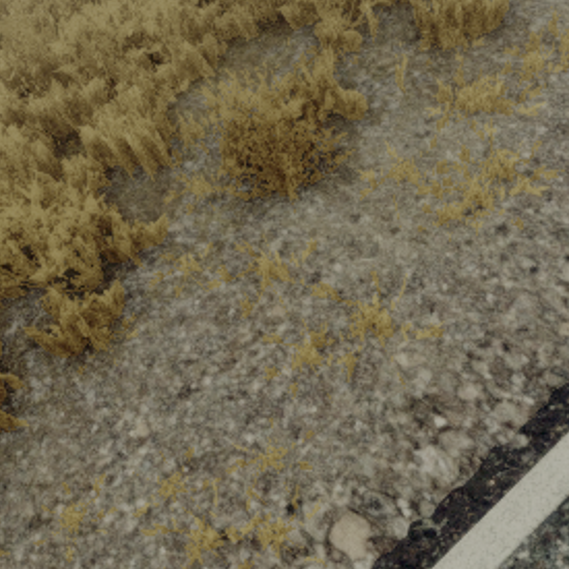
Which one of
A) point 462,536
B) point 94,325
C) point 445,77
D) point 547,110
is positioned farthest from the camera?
point 445,77

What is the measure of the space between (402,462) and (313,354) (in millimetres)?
693

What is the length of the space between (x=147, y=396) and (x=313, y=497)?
42.4 inches

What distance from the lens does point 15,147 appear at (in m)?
4.59

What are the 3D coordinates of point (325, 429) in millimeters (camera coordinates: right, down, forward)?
(191, 724, 3330)

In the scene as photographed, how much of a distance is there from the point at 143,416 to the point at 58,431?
1.62 feet

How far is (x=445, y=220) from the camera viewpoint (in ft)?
12.9

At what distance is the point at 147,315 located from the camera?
154 inches

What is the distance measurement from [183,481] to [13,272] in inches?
76.3

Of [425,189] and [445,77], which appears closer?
[425,189]

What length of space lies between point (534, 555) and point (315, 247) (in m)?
1.98

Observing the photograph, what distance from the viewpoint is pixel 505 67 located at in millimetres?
4535

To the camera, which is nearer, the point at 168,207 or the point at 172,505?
the point at 172,505

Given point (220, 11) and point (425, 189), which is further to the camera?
point (220, 11)

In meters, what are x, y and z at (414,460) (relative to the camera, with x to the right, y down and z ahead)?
(0.59, 0.82, 3.14)

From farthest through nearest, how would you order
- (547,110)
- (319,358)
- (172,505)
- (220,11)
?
1. (220,11)
2. (547,110)
3. (319,358)
4. (172,505)

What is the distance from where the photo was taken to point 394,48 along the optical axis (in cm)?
496

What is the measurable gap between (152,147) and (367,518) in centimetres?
285

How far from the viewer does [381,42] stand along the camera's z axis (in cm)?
503

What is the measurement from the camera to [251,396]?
3502 millimetres

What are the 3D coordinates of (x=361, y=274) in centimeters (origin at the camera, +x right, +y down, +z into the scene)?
(42, -6, 384)

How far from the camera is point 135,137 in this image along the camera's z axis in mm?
4440

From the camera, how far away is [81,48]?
18.8ft
